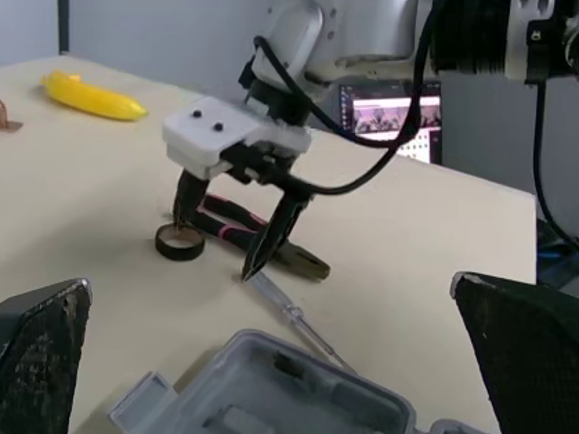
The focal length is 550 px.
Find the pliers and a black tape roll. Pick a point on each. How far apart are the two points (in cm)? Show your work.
Pliers: at (303, 260), depth ≈ 44.9 cm
Black tape roll: at (181, 245), depth ≈ 45.8 cm
Gap in the image plane ≈ 10.2 cm
Depth gap = 45.8 - 44.9 = 0.9 cm
Total distance = √(gap in the image plane² + depth gap²) = √(10.2² + 0.9²) = 10.2 cm
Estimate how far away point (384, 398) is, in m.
0.318
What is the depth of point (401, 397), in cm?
31.4
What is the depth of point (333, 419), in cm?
31.3
